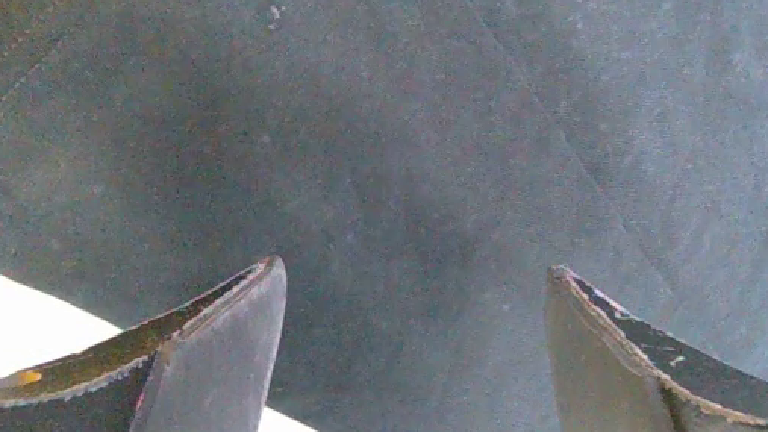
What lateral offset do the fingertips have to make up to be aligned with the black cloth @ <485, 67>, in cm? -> Right by 2.0 centimeters.
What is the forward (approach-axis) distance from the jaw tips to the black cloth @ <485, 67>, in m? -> 0.070 meters.
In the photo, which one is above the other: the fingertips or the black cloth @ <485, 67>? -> The black cloth @ <485, 67>.
